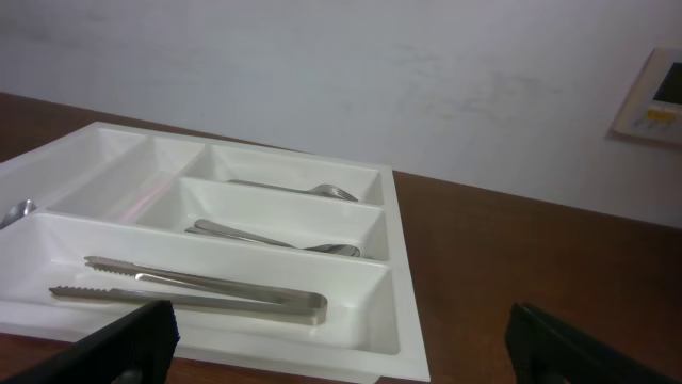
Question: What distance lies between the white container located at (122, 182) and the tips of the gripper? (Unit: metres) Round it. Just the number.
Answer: 0.42

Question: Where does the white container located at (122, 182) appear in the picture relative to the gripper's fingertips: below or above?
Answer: above

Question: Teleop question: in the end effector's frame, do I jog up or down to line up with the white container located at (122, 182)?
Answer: down

